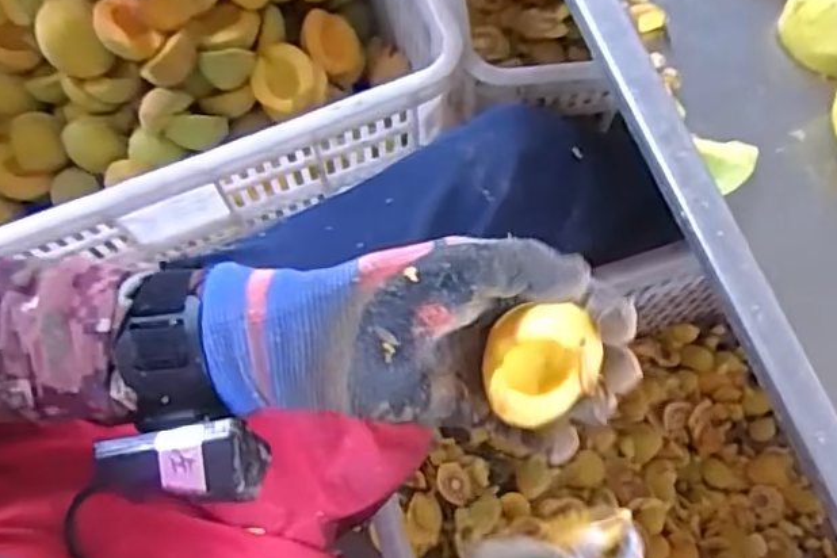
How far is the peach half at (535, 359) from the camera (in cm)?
35.0
